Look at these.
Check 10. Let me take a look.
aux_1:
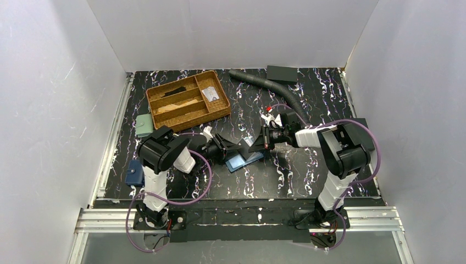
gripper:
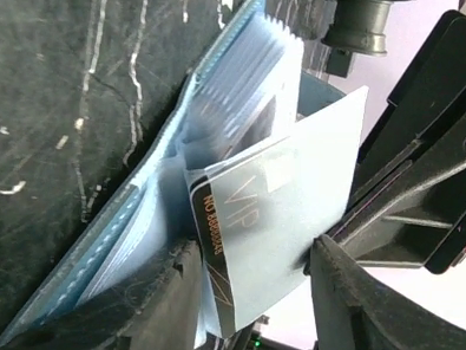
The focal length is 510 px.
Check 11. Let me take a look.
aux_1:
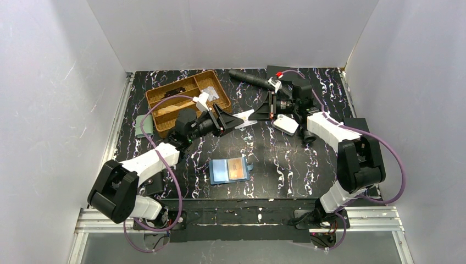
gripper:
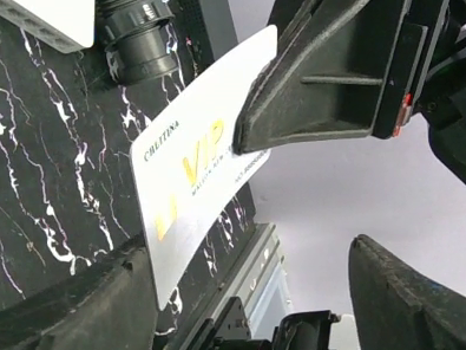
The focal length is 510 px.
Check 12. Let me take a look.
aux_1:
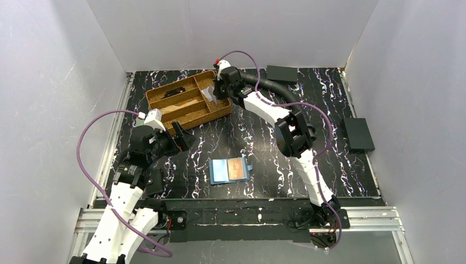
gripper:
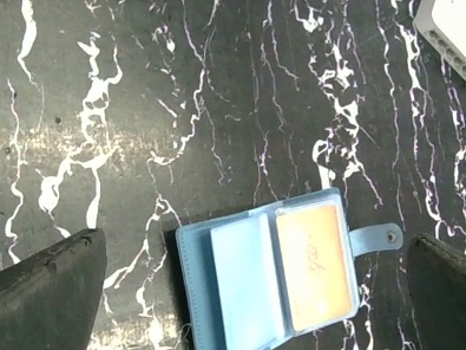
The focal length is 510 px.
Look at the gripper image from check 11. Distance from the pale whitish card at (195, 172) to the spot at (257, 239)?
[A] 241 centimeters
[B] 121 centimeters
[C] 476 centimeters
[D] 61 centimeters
D

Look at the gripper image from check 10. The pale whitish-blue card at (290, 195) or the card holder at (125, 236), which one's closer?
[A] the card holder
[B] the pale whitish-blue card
A

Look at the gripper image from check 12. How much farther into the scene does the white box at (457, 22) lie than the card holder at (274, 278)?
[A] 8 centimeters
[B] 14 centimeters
B

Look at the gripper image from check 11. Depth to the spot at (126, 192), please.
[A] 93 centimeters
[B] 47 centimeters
B

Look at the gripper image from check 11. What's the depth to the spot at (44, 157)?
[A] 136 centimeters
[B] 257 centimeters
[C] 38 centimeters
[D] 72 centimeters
C

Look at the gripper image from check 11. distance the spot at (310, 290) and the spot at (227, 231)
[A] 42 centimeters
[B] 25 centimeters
B

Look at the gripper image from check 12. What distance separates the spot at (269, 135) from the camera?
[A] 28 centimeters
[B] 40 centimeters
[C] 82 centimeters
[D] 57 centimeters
B

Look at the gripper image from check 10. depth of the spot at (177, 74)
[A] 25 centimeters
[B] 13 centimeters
B

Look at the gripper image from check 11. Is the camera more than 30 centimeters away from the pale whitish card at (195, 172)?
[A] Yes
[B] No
B

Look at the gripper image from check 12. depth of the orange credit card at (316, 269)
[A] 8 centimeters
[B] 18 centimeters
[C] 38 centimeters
C

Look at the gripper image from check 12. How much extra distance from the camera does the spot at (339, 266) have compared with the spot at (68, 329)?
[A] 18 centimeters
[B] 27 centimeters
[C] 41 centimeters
B

